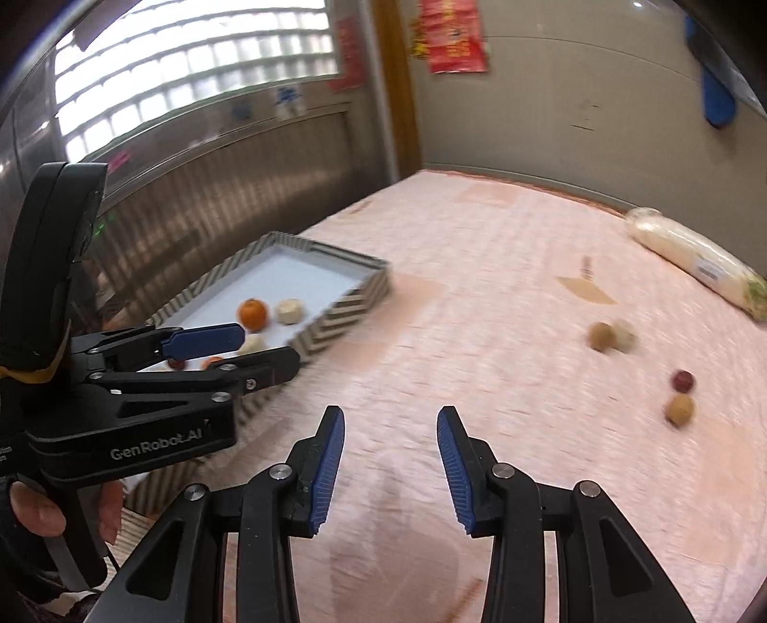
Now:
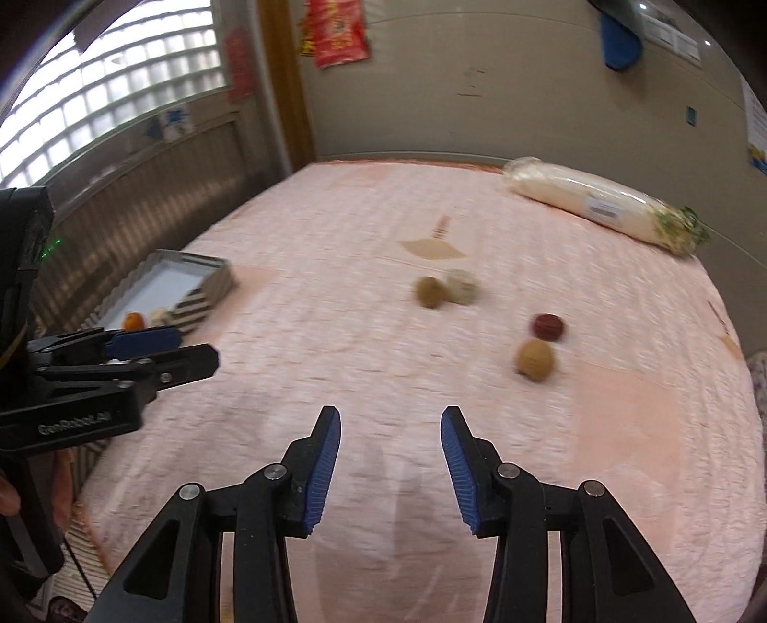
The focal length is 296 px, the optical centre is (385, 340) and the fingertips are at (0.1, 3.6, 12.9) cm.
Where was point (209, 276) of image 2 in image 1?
[370, 277]
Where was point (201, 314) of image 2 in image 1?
[353, 318]
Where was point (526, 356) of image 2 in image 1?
[680, 408]
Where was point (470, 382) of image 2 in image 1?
[638, 425]
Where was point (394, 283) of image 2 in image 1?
[565, 321]
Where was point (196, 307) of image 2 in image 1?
[351, 309]
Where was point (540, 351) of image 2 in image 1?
[688, 404]
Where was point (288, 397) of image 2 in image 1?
[489, 427]
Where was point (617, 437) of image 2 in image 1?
[719, 477]
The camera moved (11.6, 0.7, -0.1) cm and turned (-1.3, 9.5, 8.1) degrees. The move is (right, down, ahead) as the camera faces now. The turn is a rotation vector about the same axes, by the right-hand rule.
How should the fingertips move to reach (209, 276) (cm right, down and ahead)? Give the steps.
In image 1: (370, 277)
Lens distortion: too large to triangulate
Depth ≈ 26.0 cm
Right of the camera ≈ -18.0 cm
Down from the camera ≈ -6.6 cm
Offset = (right, down, depth) − fingertips = (-18.0, -6.6, 26.0) − (0.1, 3.6, 12.9) = (-18.1, -10.2, 13.1) cm
Is that point where the fingertips would close? no
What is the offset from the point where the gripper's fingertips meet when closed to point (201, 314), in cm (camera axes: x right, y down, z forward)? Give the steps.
In image 1: (353, 318)
Lens distortion: too large to triangulate
Depth ≈ 26.3 cm
Right of the camera ≈ -19.1 cm
Down from the camera ≈ -2.7 cm
Offset = (right, down, depth) − fingertips = (-19.1, -2.7, 26.3) − (0.1, 3.6, 12.9) = (-19.2, -6.3, 13.4) cm
Is that point where the fingertips would close? no
